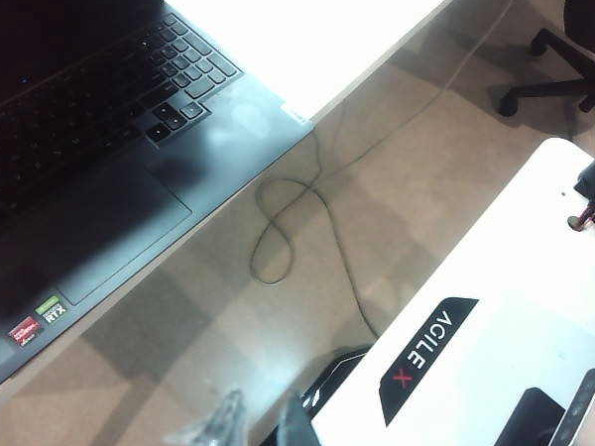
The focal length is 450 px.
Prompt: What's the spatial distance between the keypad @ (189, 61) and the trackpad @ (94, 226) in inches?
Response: approx. 8.1 in

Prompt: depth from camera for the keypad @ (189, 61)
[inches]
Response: approx. 18.9 in

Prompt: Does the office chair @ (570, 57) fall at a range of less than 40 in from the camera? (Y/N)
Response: N

